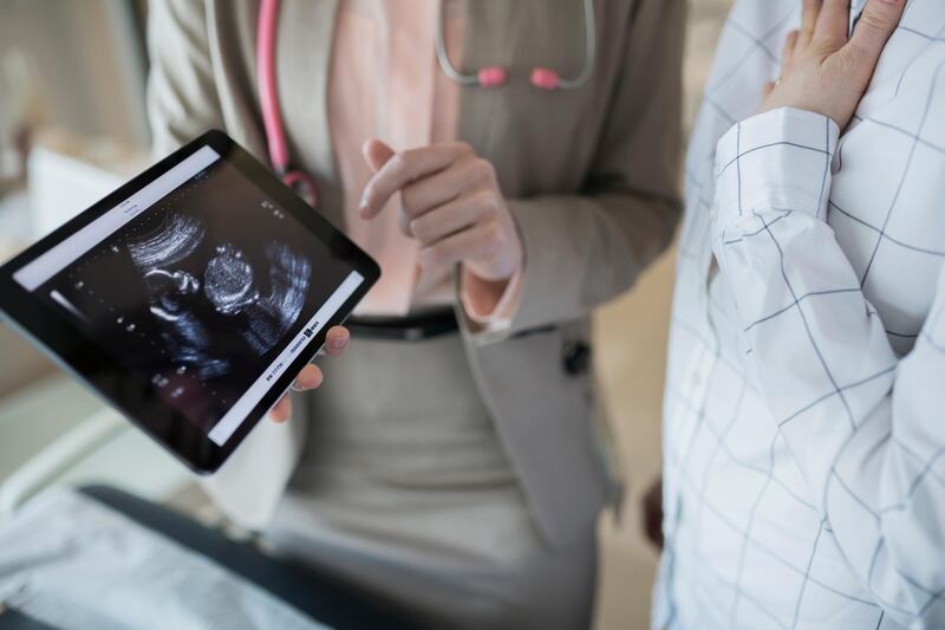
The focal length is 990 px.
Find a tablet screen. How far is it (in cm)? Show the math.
Pixel: (197, 290)
Endpoints: (15, 271), (334, 313)
Size in the image = √((334 - 15)² + (313 - 271)²) = 322 px
Physical size ≈ 20.0 cm
Depth = focal length · physical size / size in the image = 990 · 20.0 / 322 = 61.5 cm
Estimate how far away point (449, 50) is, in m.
0.785
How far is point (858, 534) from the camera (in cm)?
55.3
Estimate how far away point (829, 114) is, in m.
0.591
